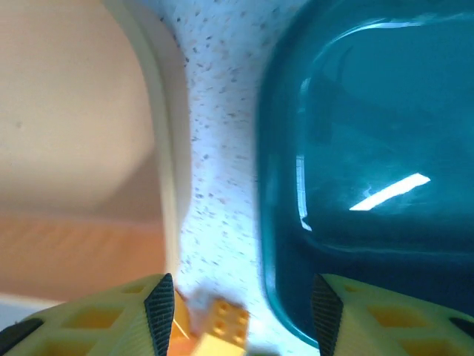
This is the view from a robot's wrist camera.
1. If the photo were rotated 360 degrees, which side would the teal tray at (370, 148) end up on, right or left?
right
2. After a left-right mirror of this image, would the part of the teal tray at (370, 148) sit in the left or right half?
left
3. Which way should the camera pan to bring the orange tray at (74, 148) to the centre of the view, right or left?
left
